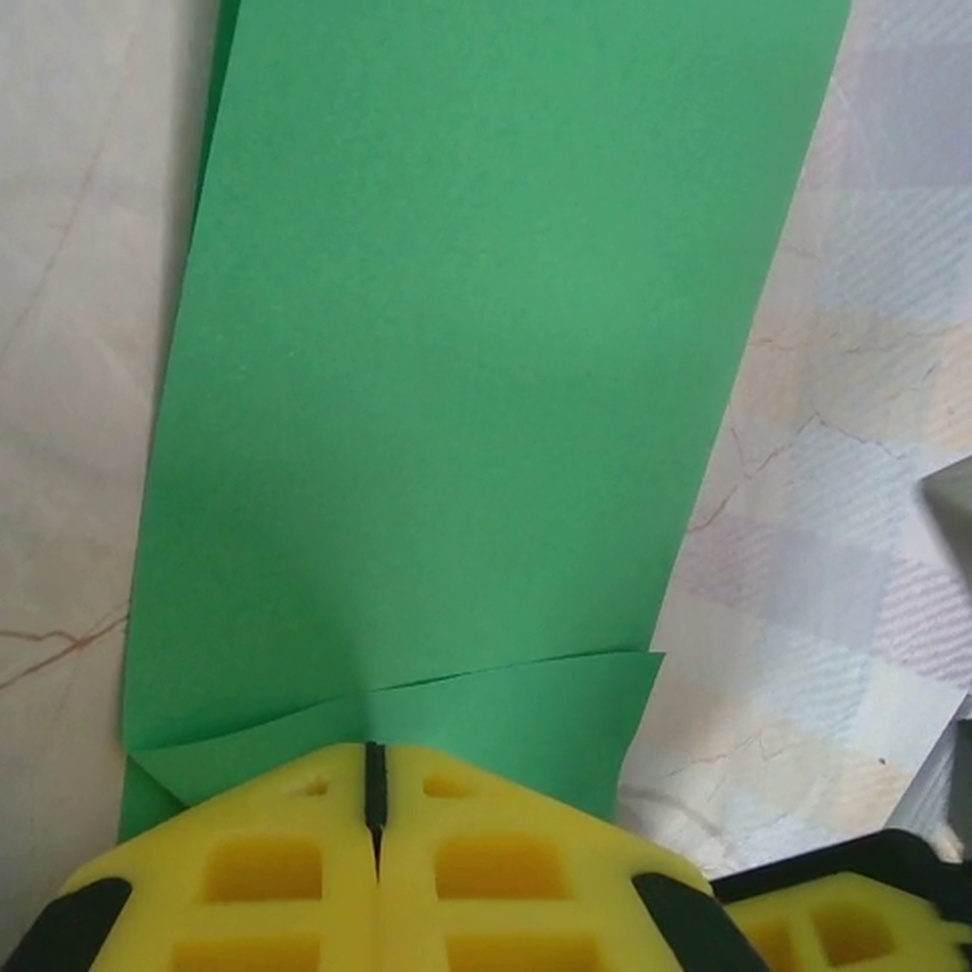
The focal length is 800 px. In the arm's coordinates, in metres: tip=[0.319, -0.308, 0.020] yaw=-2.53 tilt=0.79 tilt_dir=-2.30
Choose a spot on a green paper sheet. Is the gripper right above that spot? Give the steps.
Green paper sheet: at (466, 367)
Spot straight below the gripper: (359, 777)
Gap right in the image: about 0.014 m
Gap up in the image: about 0.048 m
Image right, in the arm's axes = (cos(yaw), sin(yaw)) = (cos(-2.53), sin(-2.53)) = (-0.819, -0.574)
Image up, in the arm's axes = (-sin(yaw), cos(yaw)) = (0.574, -0.819)
Move = gap right * image right + gap up * image up = 0.014 * (-0.819, -0.574) + 0.048 * (0.574, -0.819) = (0.016, -0.047) m
Target = tip + move = (0.319, -0.308) + (0.016, -0.047) = (0.335, -0.355) m
Length of the move = sqrt(0.016^2 + (-0.047)^2) = 0.050 m
Lined up (within 0.02 m)? 0.050 >= 0.02, so no
